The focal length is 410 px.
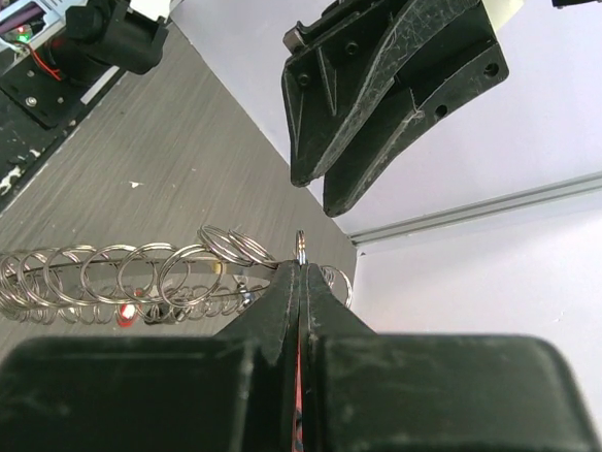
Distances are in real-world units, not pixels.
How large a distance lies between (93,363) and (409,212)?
1.06 m

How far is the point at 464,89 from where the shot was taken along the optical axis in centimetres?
20.6

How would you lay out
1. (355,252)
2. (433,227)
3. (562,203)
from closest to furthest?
(562,203)
(433,227)
(355,252)

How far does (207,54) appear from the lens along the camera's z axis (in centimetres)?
77.8

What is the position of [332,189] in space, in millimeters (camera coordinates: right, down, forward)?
(16, -18, 202)

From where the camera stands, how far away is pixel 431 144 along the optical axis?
87.7 centimetres

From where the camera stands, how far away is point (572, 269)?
78.5cm

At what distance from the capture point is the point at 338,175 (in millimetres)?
204

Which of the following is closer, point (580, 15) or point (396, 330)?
point (580, 15)

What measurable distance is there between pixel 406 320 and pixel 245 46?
67.7 centimetres

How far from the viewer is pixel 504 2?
7.99 inches

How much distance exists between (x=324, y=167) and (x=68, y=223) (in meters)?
0.42

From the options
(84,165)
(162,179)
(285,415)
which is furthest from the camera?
(162,179)

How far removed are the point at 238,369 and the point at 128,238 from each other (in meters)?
0.55

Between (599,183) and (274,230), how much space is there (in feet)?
2.28

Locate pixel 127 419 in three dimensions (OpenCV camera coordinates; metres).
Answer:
(-0.013, 0.015, 0.031)

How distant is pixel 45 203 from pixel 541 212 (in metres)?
0.94

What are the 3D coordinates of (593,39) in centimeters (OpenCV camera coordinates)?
(48.6, -30.9, 65.7)

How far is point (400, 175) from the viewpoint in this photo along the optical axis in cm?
96.1

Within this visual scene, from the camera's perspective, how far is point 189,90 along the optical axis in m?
0.71

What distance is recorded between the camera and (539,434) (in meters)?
0.03

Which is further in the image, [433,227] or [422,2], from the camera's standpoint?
[433,227]

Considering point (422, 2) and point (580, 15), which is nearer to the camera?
point (422, 2)
